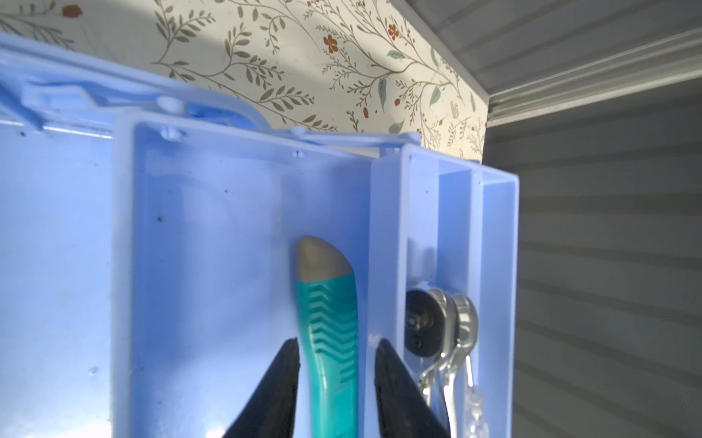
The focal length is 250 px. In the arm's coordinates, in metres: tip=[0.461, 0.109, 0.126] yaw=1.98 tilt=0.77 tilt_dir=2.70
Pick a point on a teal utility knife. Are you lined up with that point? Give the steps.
Teal utility knife: pixel (330, 315)
Where the gripper would land, going straight down: (296, 323)
Gap right in the image: about 0.016 m
Gap up in the image: about 0.003 m
Image right, in the arm's axes = (cos(yaw), sin(yaw)) = (cos(1.98), sin(1.98)) = (-0.398, 0.917)
Image up, in the arm's axes = (-sin(yaw), cos(yaw)) = (-0.917, -0.398)
Move = gap right * image right + gap up * image up = 0.016 * (-0.398, 0.917) + 0.003 * (-0.917, -0.398) = (-0.009, 0.013) m
Goal = tip + move = (0.461, 0.109) + (-0.009, 0.013) = (0.452, 0.122) m
Length of the move = sqrt((-0.009)^2 + 0.013^2) = 0.016 m
Lined up (within 0.02 m)? 0.016 < 0.02, so yes
